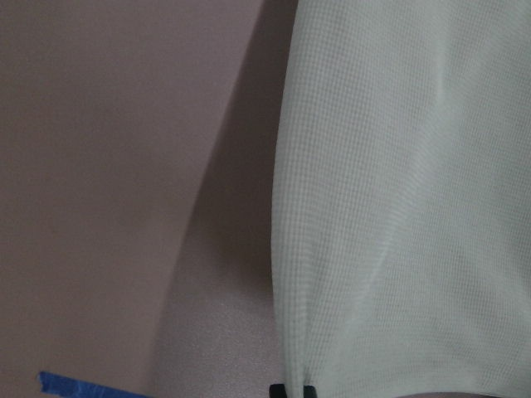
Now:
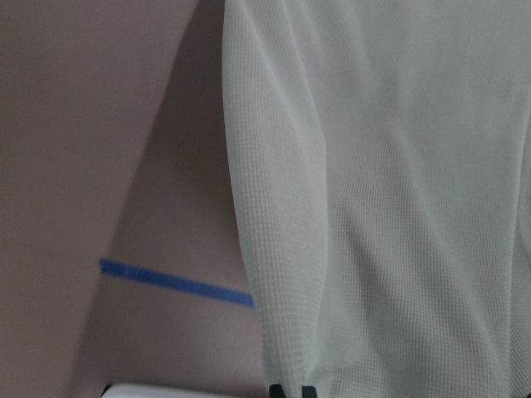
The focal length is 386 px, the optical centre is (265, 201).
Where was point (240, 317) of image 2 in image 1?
out of view
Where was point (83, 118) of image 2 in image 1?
[43, 161]
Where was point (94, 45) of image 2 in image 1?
[64, 62]
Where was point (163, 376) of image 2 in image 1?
out of view
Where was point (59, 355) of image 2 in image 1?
out of view
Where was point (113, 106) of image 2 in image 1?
[86, 146]
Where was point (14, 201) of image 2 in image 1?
out of view
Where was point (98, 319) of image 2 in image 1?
out of view
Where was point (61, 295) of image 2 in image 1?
out of view
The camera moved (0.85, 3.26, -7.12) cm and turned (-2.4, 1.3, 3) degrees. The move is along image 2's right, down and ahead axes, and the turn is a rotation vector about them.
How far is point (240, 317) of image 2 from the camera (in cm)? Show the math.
Match in image 1: out of view, so can't triangulate
Estimated depth: about 29.1 cm
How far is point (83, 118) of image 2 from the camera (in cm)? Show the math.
Match in image 1: (43, 161)
Lens distortion: small
Without the rotation = (43, 161) rotated by (2.4, -1.3, -3) degrees = (28, 156)
Disparity in x = 28 - 83 = -55 px
Pixels from centre = 28 - 265 = -237 px
Depth = (focal length * move right - pixels from centre * move ahead) / disparity = (386 * 0.85 - (-237) * (-7.12)) / (-55) = (328.1 - 1687.44) / (-55) = -1359.34 / (-55) = 24.7 cm
